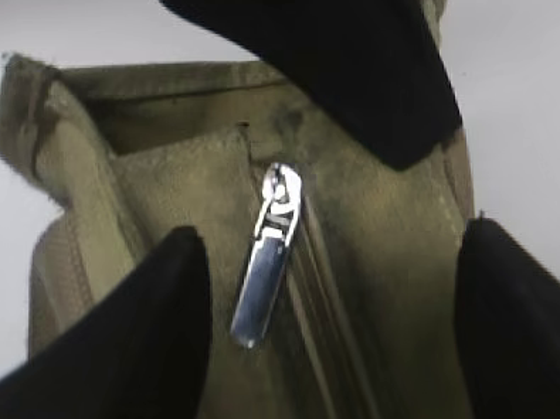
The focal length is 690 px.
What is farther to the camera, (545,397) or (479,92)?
(479,92)

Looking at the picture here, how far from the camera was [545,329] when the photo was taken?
8.4 cm

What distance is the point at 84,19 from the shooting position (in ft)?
1.291

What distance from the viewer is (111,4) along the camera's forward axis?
0.396 meters

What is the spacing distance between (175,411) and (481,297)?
4.7 centimetres

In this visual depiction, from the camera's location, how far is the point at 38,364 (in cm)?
8.4

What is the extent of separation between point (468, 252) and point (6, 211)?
30.0cm

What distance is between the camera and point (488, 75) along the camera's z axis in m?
0.387

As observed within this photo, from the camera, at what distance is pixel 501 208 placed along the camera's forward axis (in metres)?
0.364

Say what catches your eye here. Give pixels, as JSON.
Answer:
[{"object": "zipper", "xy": [333, 312]}]

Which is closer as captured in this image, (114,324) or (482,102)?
(114,324)

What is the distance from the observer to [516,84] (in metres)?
0.385

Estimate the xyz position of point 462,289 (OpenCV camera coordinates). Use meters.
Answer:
(0.031, 0.013, 0.116)

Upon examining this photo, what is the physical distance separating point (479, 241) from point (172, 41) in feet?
1.022

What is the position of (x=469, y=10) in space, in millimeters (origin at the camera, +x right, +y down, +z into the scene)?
(113, -119, 400)

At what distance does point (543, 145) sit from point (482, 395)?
296mm

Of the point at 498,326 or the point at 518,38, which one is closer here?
the point at 498,326

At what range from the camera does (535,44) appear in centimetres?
39.2
